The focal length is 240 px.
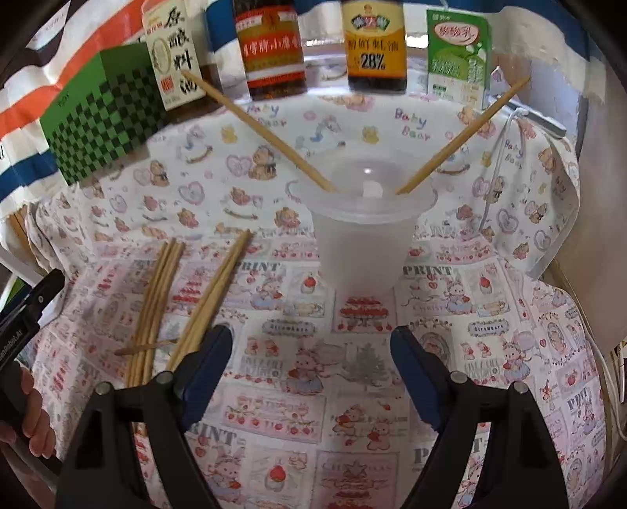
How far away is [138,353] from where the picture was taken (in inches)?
6.90

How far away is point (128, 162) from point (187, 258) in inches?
5.72

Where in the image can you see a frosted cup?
(363, 243)

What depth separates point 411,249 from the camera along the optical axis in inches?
9.25

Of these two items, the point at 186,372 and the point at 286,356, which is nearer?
the point at 186,372

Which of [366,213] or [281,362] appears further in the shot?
[281,362]

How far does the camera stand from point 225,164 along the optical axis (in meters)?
0.219

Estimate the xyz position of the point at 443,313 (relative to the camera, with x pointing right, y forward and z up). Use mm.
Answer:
(112, 179, -42)

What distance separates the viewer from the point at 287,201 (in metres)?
0.251

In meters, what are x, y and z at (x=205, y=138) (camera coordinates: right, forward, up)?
(-0.104, 0.195, 0.124)

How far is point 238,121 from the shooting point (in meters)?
0.184

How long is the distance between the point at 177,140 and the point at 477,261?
1.097 ft

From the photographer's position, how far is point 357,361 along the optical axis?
0.163 meters

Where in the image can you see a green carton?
(457,51)

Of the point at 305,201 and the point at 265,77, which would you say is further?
the point at 265,77

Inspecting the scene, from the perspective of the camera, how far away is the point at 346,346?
173 millimetres

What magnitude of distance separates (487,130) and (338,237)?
0.193m

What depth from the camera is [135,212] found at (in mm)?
263

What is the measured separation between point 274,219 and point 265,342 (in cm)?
14.5
